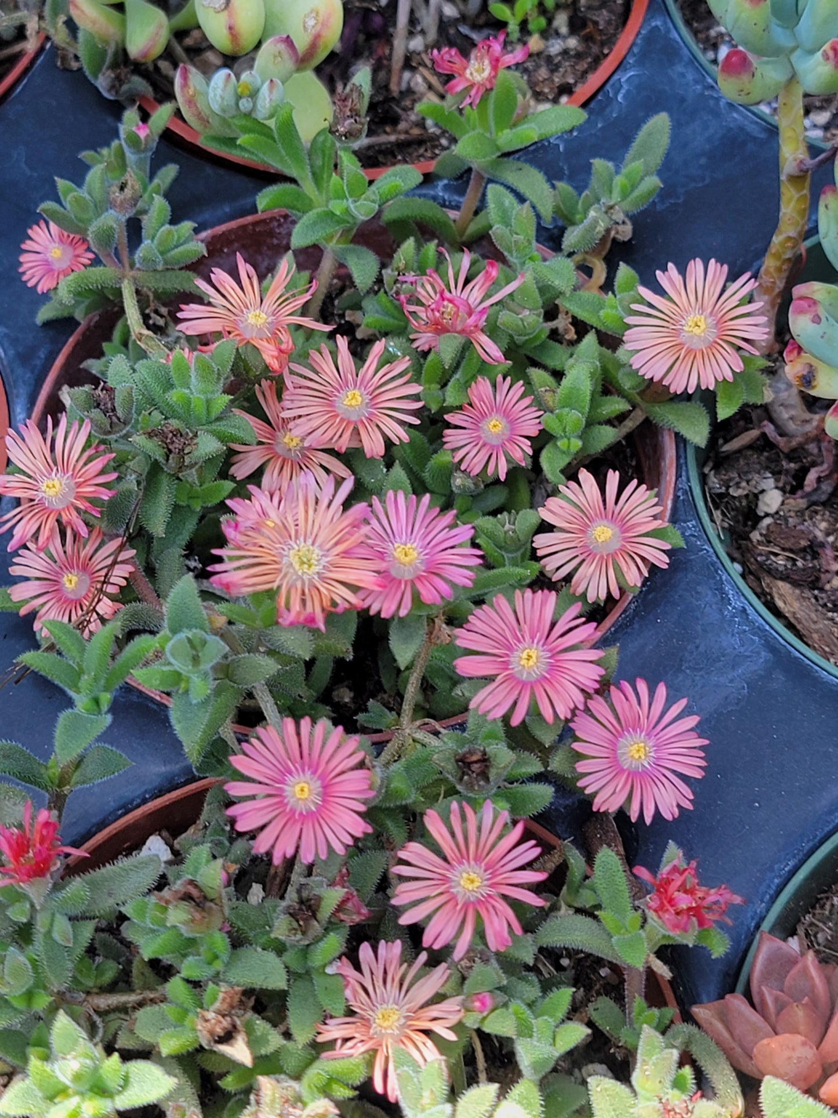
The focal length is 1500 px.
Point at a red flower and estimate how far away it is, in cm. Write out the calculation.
Location: (685, 898)
Edges: (634, 872), (729, 920)
Size in pixels = sqrt((729 - 634)^2 + (920 - 872)^2) = 106 px
Actual size: about 2.4 cm
Depth = focal length * actual size / size in pixels = 1500 * 2.4 / 106 = 34.0 cm
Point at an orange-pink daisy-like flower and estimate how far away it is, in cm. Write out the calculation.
Location: (297, 551)
Edges: (226, 535), (371, 563)
Size in pixels = sqrt((371 - 226)^2 + (563 - 535)^2) = 148 px
Actual size: about 3.3 cm
Depth = focal length * actual size / size in pixels = 1500 * 3.3 / 148 = 33.4 cm
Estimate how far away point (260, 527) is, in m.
0.332
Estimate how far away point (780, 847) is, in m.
0.388
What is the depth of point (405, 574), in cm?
34.7
